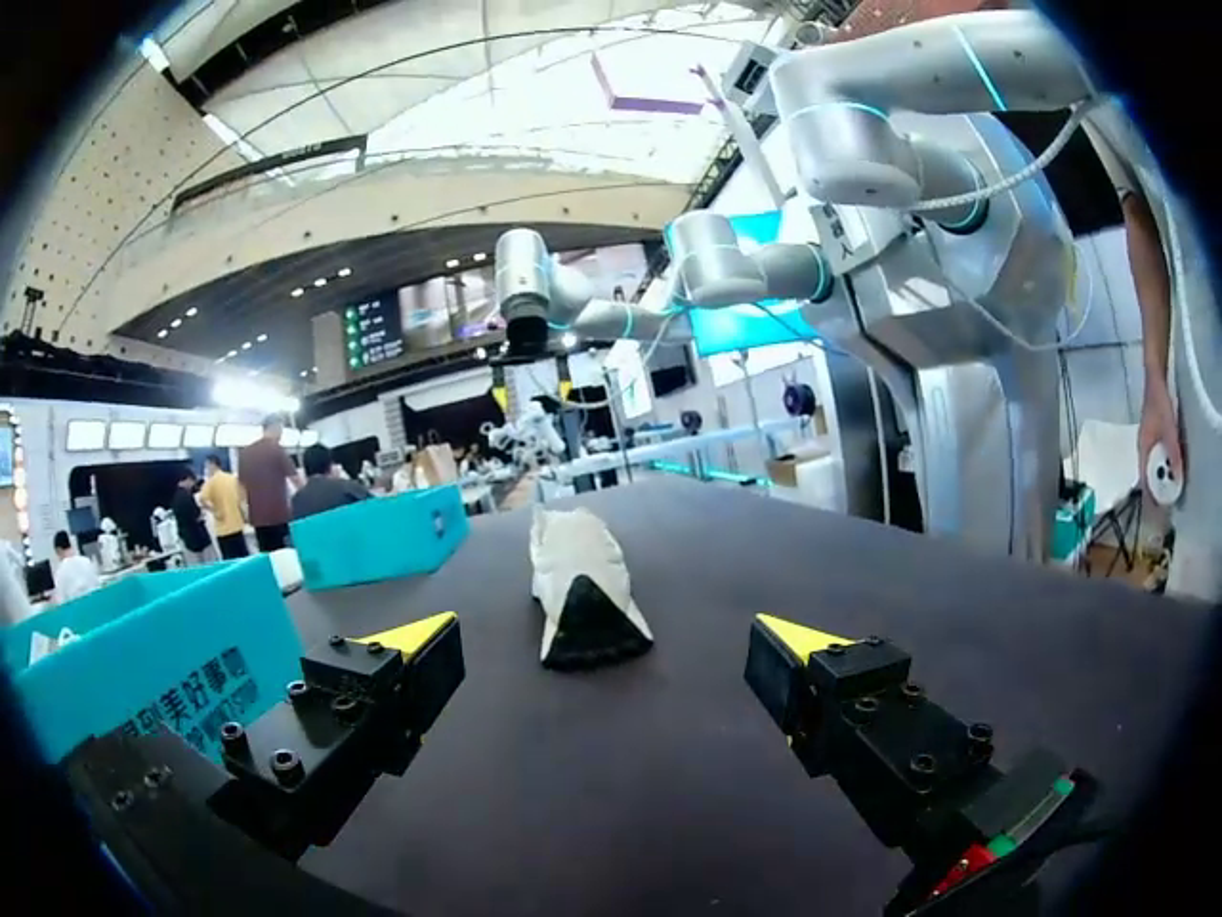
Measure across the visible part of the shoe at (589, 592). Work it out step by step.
Actual span ≈ 12.6 cm
Edges: (579, 507), (598, 665)
Span in the image = sqrt((598 - 579)^2 + (665 - 507)^2) = 159 px
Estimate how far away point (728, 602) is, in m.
0.361
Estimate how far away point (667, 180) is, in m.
5.177
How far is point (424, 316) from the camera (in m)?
5.953
